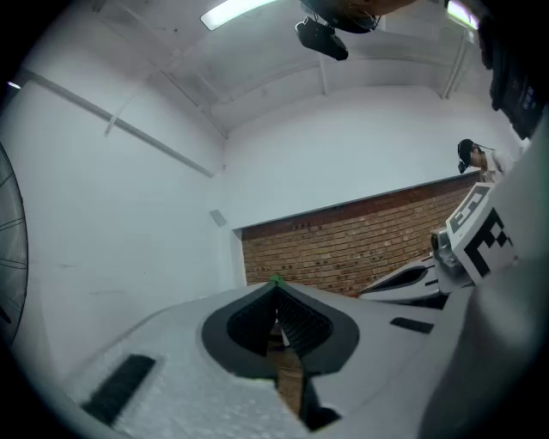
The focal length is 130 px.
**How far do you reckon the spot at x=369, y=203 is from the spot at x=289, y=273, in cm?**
110.8 centimeters.

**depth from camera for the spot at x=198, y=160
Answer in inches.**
52.4 inches.

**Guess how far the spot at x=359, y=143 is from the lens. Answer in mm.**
1126 millimeters.

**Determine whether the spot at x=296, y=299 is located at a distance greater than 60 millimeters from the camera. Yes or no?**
Yes.

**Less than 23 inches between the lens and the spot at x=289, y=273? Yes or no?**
No.

